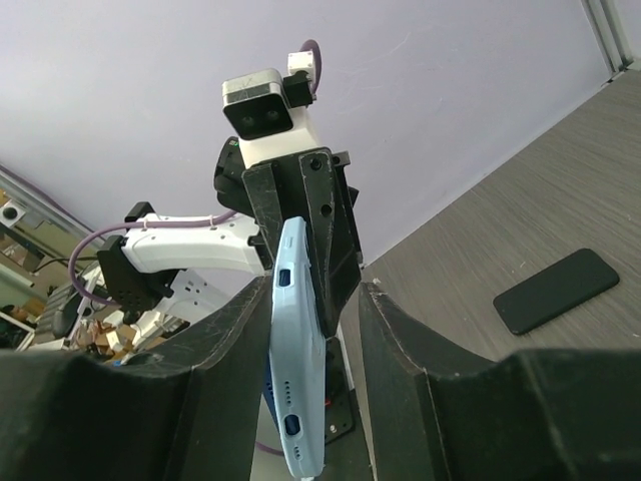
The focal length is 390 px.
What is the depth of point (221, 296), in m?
0.583
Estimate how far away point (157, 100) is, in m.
0.706
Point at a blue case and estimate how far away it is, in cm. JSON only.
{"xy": [296, 343], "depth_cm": 14.6}
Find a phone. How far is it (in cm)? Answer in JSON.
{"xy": [579, 276], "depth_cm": 50.8}
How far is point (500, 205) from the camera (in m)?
0.698
